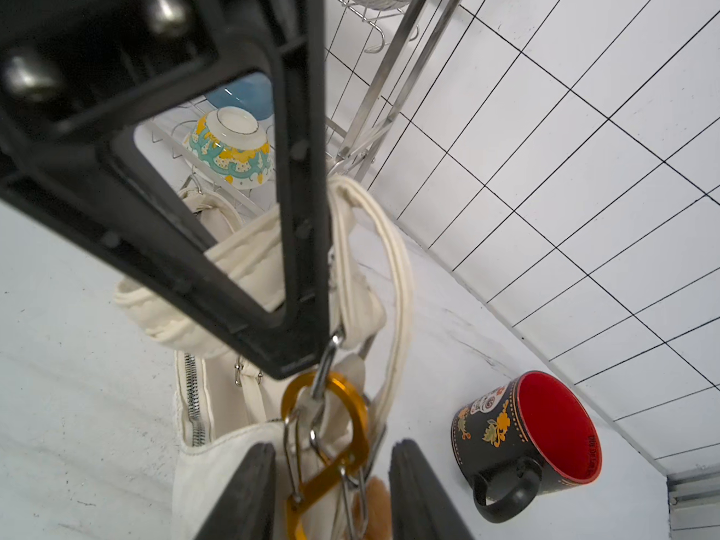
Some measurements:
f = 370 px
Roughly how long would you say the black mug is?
about 5.7in
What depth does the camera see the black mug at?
about 13.9in
